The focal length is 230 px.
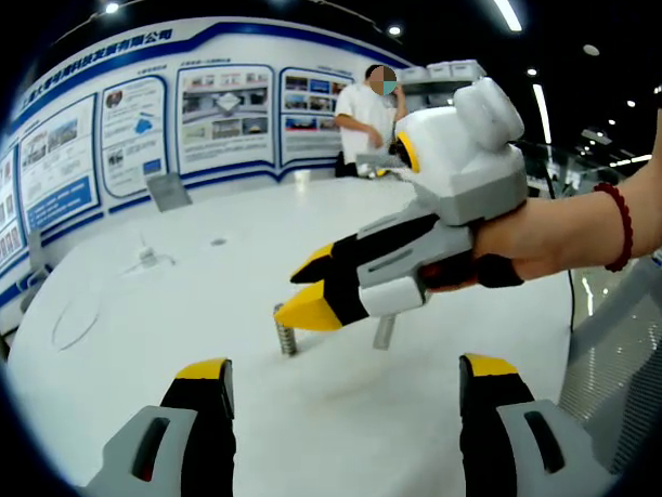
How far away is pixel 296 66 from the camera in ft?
6.034

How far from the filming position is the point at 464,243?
101mm

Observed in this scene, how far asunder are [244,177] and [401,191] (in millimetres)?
1664

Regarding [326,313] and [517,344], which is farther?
[517,344]

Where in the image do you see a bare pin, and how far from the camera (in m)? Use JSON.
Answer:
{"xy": [383, 331], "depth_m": 0.229}

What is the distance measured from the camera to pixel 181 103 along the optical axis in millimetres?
1389

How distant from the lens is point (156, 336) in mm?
209

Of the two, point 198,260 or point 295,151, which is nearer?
point 198,260

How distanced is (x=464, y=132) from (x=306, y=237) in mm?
408

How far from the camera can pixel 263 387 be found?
17.0 centimetres

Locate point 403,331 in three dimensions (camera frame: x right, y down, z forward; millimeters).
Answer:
(78, 91, 229)

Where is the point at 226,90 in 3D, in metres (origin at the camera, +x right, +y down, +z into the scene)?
(-0.976, -1.454, 1.585)

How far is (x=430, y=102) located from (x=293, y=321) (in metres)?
3.752

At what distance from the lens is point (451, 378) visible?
16.5cm

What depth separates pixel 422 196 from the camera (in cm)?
14.8

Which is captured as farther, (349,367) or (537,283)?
(537,283)

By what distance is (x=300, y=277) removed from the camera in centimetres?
19.6

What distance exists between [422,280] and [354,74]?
306.2 cm
